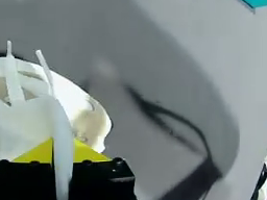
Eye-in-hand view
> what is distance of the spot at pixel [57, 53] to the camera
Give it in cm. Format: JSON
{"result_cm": 20.3}
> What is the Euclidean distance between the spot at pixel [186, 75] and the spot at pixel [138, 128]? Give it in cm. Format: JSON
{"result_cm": 10.3}
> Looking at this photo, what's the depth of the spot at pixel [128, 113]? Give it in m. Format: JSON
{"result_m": 0.263}
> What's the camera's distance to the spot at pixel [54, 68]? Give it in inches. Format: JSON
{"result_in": 8.0}
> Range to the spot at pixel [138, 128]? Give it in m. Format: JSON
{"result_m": 0.275}
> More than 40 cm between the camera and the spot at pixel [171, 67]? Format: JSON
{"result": false}
